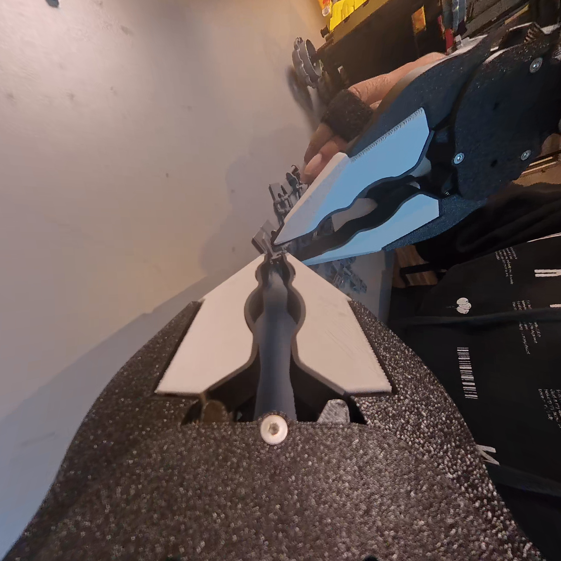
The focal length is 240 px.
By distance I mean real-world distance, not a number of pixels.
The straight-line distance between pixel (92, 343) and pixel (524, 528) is 0.312 meters.
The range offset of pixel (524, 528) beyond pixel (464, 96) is 0.063 meters.
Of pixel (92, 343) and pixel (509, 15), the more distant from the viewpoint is pixel (509, 15).
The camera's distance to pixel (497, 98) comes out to 0.115 meters.
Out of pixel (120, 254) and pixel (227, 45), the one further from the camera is pixel (227, 45).
